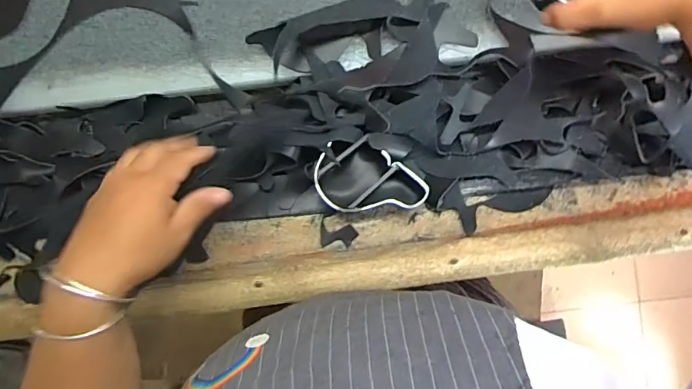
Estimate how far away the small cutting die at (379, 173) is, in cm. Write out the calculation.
Edges: (316, 191), (428, 184)
Actual size ~ 12.0 cm
Size in the image = sqrt((428 - 316)**2 + (191 - 184)**2) = 112 px
Focal length ~ 470 px
Depth = focal length * actual size / size in the image = 470 * 12.0 / 112 = 50.4 cm
